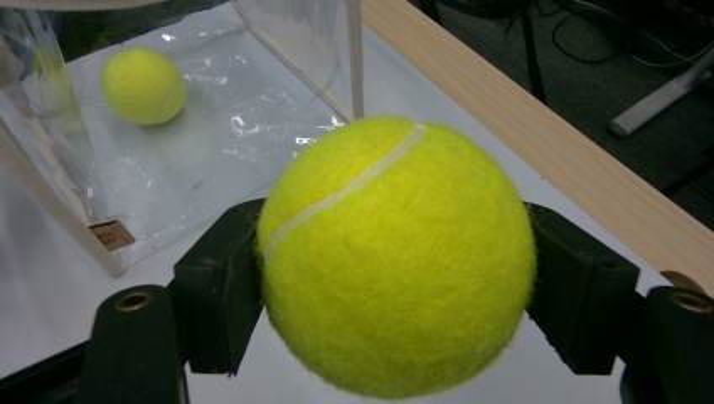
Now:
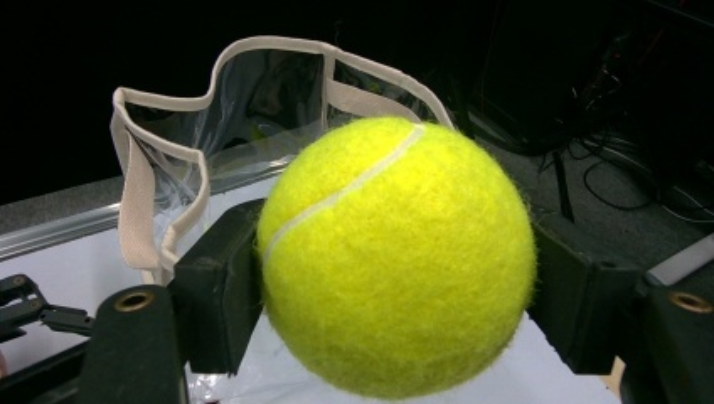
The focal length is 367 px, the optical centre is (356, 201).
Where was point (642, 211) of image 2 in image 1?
[610, 62]
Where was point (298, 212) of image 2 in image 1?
moved
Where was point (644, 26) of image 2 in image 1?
out of view
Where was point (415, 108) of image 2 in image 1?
out of view
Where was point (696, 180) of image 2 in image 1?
[668, 24]
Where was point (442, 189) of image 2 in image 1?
moved
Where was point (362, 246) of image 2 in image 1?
moved
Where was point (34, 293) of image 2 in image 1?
out of view
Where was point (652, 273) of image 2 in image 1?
[616, 122]
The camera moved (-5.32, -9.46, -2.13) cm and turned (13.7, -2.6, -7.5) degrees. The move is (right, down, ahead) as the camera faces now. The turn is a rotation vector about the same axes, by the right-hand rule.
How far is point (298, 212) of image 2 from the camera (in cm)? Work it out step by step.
Match in image 1: it moved, so can't triangulate
Depth: about 7.2 cm
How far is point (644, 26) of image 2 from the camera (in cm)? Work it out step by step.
Match in image 1: out of view, so can't triangulate
Depth: about 142.6 cm
